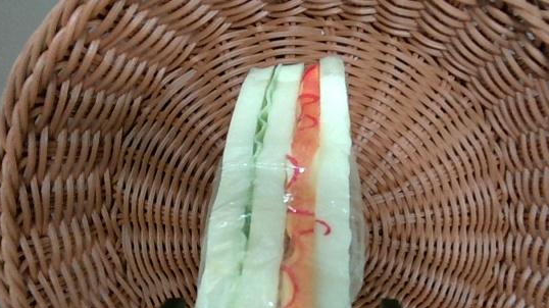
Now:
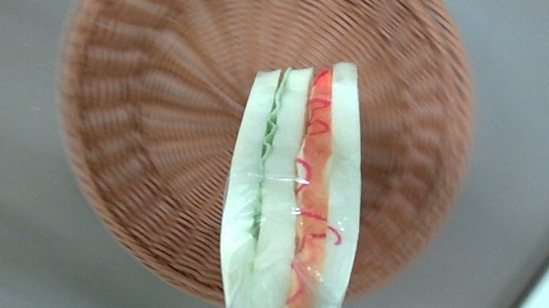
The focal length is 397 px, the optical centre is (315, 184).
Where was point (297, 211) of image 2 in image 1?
moved
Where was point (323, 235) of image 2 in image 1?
moved
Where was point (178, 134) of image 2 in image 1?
[171, 220]
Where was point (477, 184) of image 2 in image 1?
out of view
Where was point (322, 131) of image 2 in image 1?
moved
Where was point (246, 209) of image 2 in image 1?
moved
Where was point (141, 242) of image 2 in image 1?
out of view
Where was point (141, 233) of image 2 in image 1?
out of view
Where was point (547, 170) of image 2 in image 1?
out of view
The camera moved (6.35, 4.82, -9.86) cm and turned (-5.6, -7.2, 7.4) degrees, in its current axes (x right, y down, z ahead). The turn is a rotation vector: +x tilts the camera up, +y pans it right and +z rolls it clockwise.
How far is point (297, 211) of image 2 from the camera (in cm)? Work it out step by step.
In image 1: it moved, so can't triangulate
Depth ≈ 14.0 cm
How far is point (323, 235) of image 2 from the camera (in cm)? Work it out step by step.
In image 1: it moved, so can't triangulate
Depth ≈ 13.7 cm
